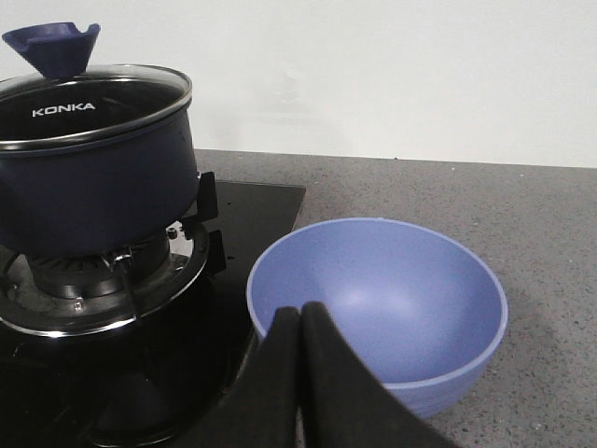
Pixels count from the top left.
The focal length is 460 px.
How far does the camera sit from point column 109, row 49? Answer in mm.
about 577 millimetres
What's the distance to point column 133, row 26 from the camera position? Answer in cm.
about 55.9 centimetres
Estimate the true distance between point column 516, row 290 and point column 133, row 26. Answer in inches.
about 20.1 inches
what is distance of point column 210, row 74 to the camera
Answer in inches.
about 22.7 inches
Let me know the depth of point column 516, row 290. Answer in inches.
about 14.6 inches
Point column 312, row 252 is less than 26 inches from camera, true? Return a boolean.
true
